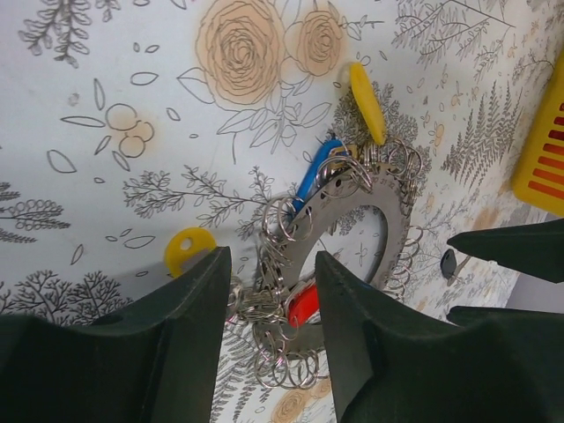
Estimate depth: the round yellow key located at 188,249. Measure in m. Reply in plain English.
The camera sees the round yellow key located at 188,249 at a depth of 0.144m.
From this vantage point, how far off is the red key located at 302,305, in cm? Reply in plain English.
Relative to the camera, the red key located at 302,305 sits at a depth of 20.1cm.
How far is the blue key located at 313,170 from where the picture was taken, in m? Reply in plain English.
The range from the camera to the blue key located at 313,170 is 0.173m.
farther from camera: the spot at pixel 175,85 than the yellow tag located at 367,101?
no
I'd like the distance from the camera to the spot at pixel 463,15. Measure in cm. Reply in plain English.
The camera sees the spot at pixel 463,15 at a depth of 21.7cm.
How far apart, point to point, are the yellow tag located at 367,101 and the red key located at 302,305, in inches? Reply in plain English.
In the real scene, the yellow tag located at 367,101 and the red key located at 302,305 are separated by 4.6in, point to point.
